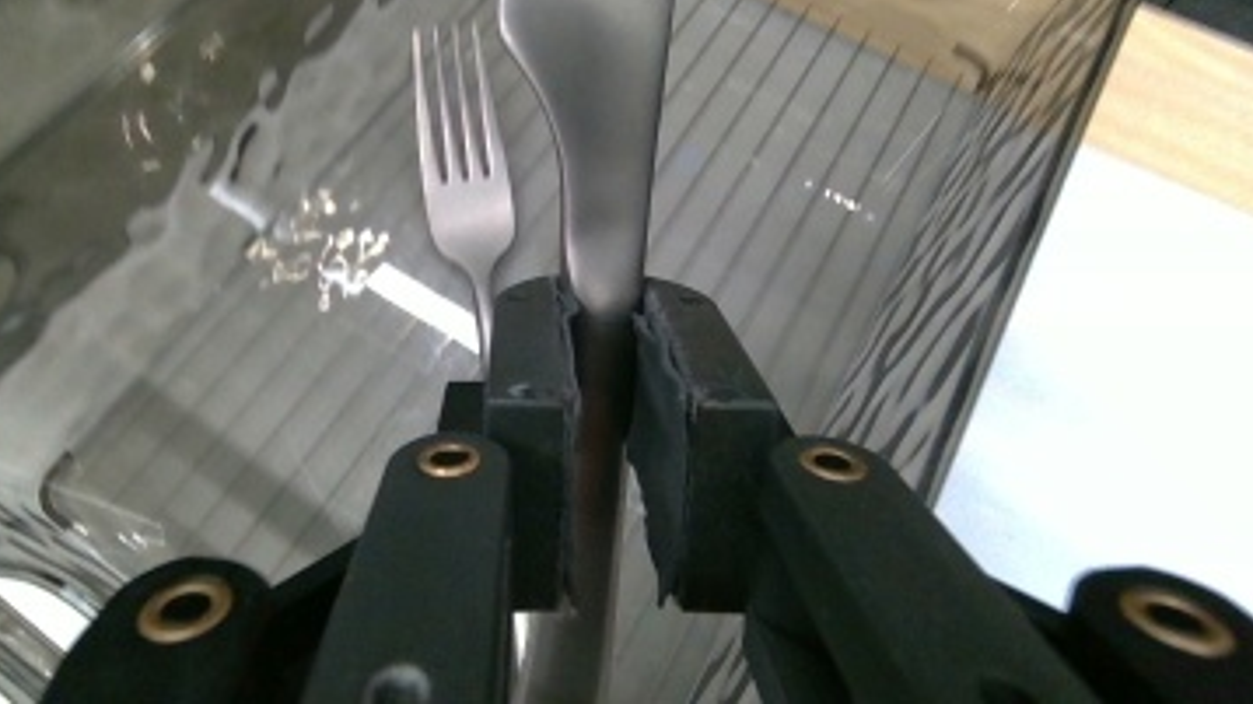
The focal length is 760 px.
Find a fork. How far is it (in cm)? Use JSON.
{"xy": [463, 194], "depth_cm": 20.8}
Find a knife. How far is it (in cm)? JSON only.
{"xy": [593, 57], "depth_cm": 8.4}
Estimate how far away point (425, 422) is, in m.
0.184
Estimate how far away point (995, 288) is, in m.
0.123
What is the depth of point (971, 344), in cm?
11.9
